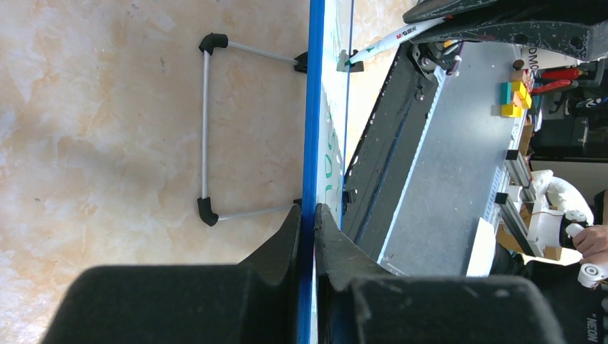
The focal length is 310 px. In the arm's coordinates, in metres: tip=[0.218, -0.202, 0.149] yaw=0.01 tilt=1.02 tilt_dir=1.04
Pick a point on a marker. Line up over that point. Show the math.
Marker: pixel (410, 30)
Spot straight below the gripper: (199, 188)
Gap right in the picture ≈ 0.115 m
Gap up in the picture ≈ 0.122 m
Picture right, in the arm's axes = (cos(yaw), sin(yaw)) = (cos(0.01), sin(0.01)) = (1.000, 0.010)
Picture up, in the arm's axes = (-sin(yaw), cos(yaw)) = (-0.010, 1.000)
Move = gap right * picture right + gap up * picture up = 0.115 * (1.000, 0.010) + 0.122 * (-0.010, 1.000) = (0.114, 0.123) m
Goal = tip + move = (0.218, -0.202) + (0.114, 0.123) = (0.332, -0.079) m
Length of the move = sqrt(0.114^2 + 0.123^2) = 0.168 m
Lined up before moving (within 0.02 m)? 0.168 >= 0.02, so no
